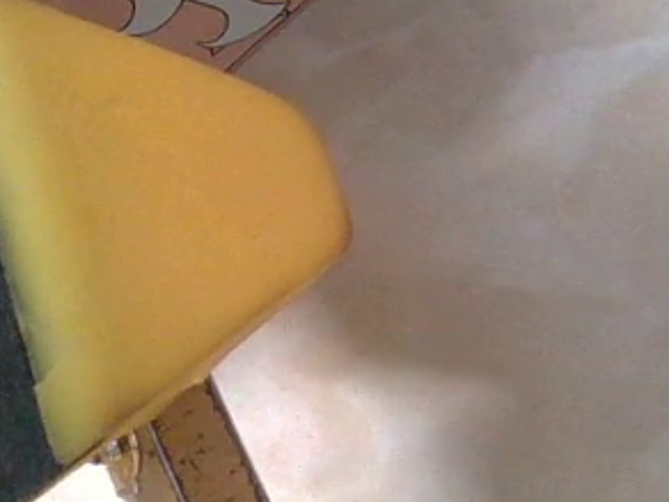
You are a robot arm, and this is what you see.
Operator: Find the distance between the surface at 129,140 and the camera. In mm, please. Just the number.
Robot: 69
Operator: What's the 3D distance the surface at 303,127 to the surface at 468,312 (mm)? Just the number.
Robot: 38
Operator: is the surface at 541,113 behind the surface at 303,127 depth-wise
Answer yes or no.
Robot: Yes
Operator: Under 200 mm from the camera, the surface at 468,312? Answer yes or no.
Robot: Yes
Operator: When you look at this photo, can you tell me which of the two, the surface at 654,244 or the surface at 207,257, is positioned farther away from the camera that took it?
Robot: surface at 654,244
